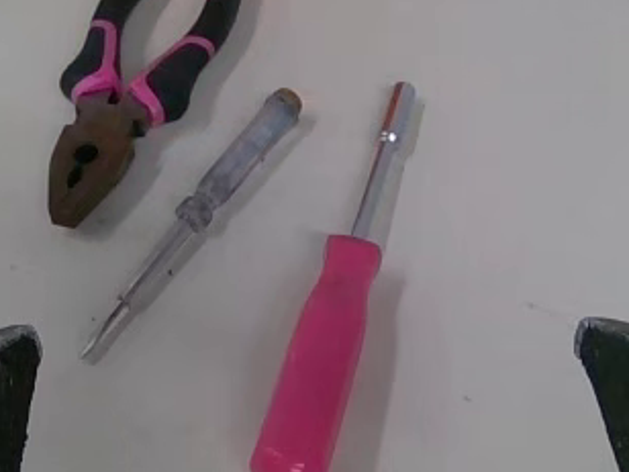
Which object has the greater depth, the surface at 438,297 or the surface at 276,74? the surface at 276,74
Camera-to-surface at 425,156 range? 29.1 centimetres
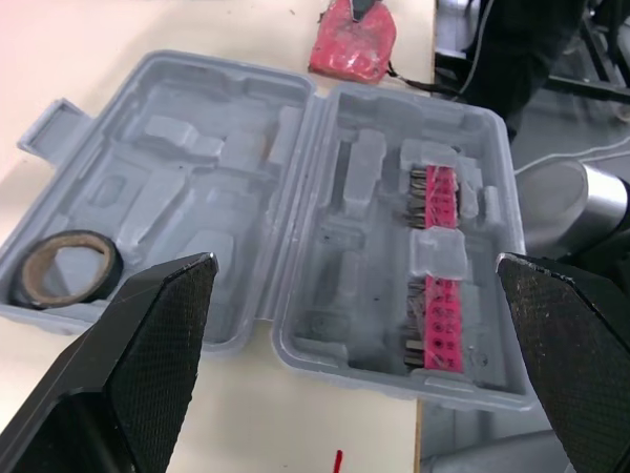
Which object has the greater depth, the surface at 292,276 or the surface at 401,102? the surface at 401,102
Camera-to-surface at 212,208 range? 22.9 centimetres
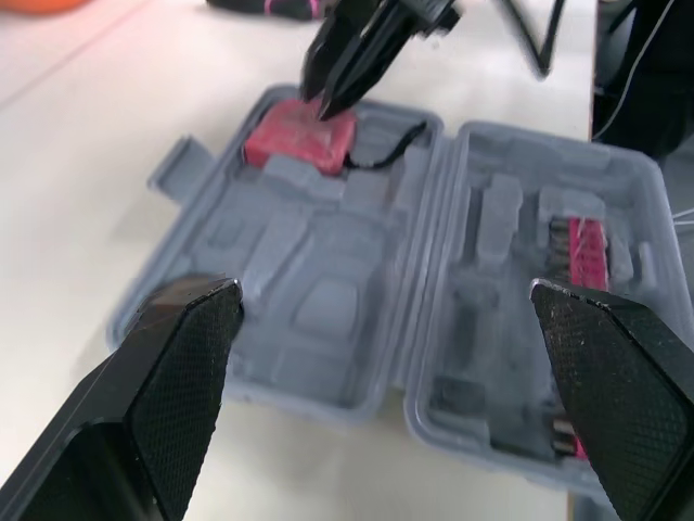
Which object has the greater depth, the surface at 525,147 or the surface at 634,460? the surface at 525,147
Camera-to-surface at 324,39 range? 24.3 centimetres
